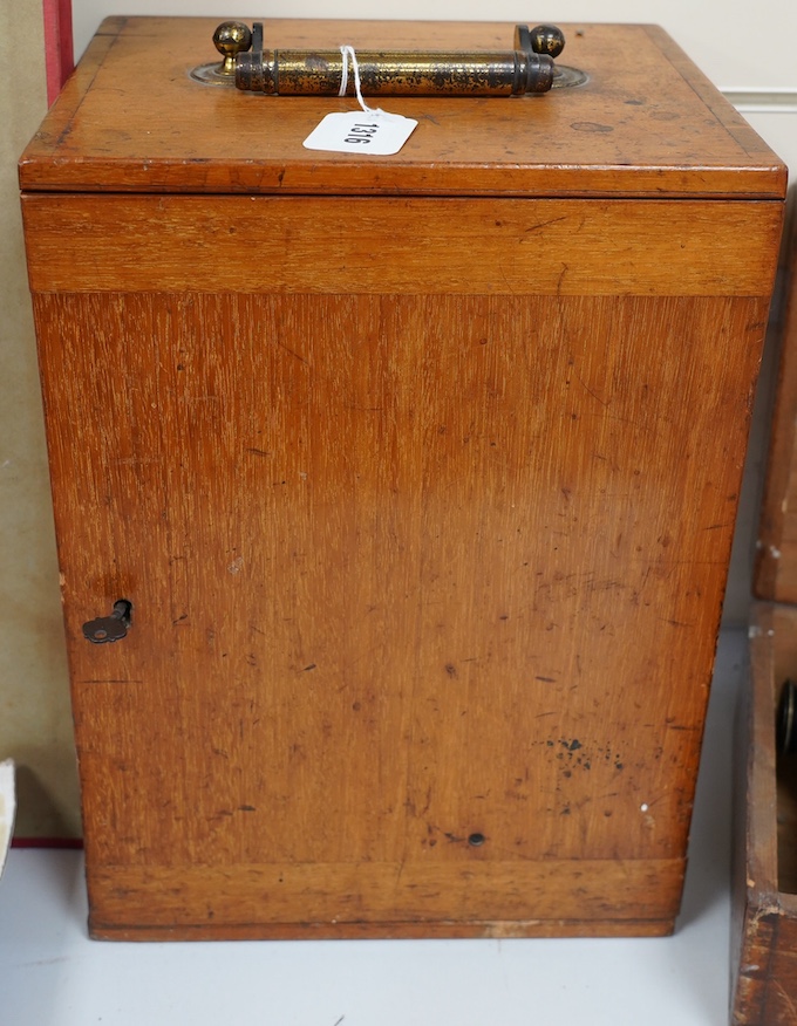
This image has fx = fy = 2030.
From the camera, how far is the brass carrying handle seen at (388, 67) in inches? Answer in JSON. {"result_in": 27.1}
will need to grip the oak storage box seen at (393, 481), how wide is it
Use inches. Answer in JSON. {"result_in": 9.0}
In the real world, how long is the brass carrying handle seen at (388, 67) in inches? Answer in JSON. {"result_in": 5.2}
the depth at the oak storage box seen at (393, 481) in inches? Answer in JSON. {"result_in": 26.9}
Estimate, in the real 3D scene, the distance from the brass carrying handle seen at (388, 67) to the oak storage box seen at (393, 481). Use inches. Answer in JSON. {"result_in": 5.6}
